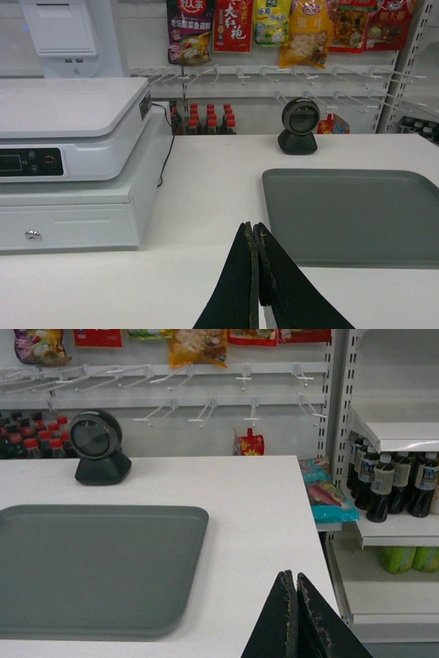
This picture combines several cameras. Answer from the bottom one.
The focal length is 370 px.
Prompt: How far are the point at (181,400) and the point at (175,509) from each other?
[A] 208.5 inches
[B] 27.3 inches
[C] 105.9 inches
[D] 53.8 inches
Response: B

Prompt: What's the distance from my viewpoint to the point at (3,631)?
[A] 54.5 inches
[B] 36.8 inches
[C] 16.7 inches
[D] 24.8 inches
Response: C

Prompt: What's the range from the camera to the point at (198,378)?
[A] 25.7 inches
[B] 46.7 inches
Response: B

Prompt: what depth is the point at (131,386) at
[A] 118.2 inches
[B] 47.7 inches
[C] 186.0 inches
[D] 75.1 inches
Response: B

